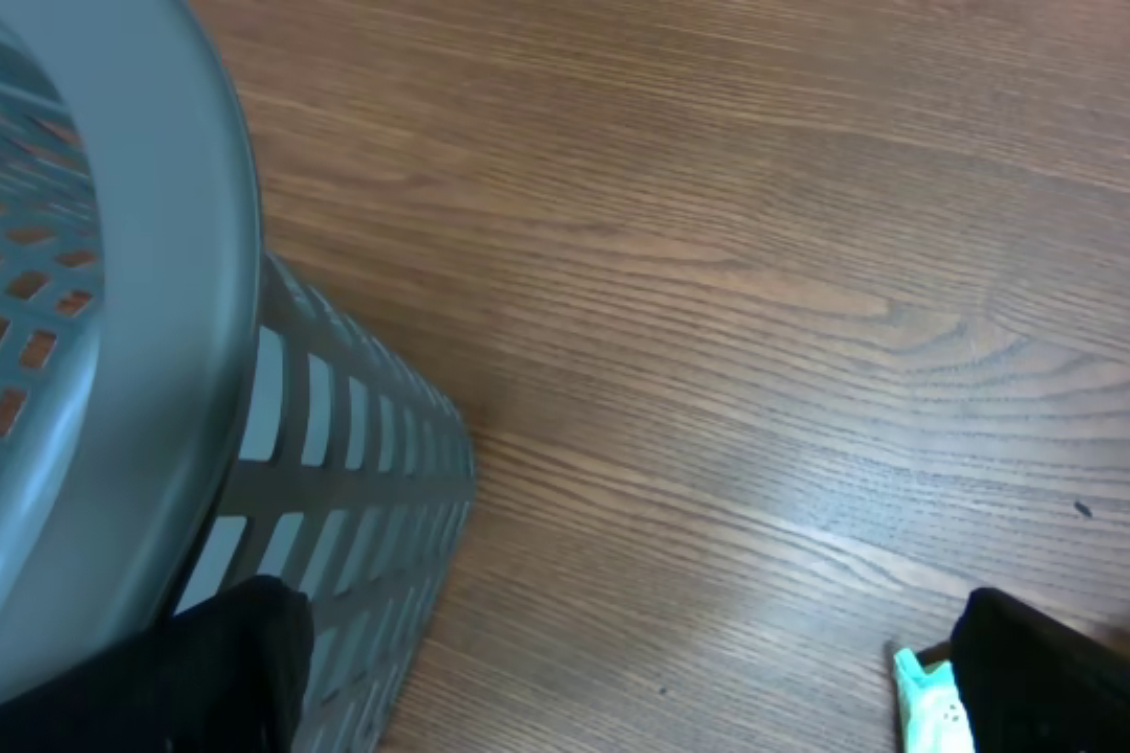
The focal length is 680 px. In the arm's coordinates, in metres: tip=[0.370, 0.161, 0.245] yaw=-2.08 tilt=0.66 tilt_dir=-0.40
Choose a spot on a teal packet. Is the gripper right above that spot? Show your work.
Teal packet: pixel (932, 708)
Where the gripper would land: (667, 543)
Gap right in the image ≈ 0.117 m
Gap up in the image ≈ -0.070 m
Image right, in the arm's axes = (cos(yaw), sin(yaw)) = (cos(-2.08), sin(-2.08)) = (-0.487, -0.873)
Image up, in the arm's axes = (-sin(yaw), cos(yaw)) = (0.873, -0.487)
Move = gap right * image right + gap up * image up = 0.117 * (-0.487, -0.873) + (-0.070) * (0.873, -0.487) = (-0.118, -0.068) m
Goal = tip + move = (0.370, 0.161) + (-0.118, -0.068) = (0.252, 0.093) m
Length of the move = sqrt((-0.118)^2 + (-0.068)^2) = 0.136 m
Lined up (within 0.02 m)? 0.136 >= 0.02, so no
